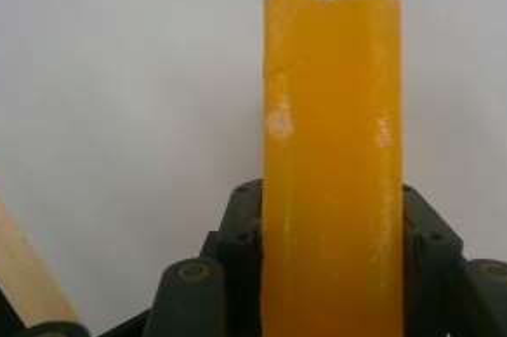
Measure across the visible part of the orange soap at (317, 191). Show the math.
Real span: about 2.8 cm
Opposite edges: (264, 191), (400, 191)
Span in the image = 400 - 264 = 136 px
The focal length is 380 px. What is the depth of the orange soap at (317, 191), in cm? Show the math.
Distance = focal length * real span / span in the image = 380 * 2.8 / 136 = 7.8 cm
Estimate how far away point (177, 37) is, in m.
0.17
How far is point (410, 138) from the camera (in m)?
0.16
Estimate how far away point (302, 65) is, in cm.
7.8
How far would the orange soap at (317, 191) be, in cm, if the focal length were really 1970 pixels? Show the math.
Distance = focal length * real span / span in the image = 1970 * 2.8 / 136 = 40.6 cm
